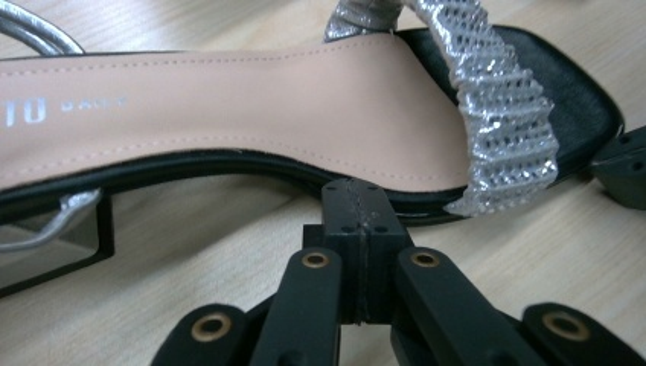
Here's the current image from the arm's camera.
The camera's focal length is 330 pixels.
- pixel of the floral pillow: Not in view
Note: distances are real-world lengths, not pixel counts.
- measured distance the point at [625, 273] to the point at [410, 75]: 0.10 meters
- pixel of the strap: [503, 98]
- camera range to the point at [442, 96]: 0.14 meters
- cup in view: False
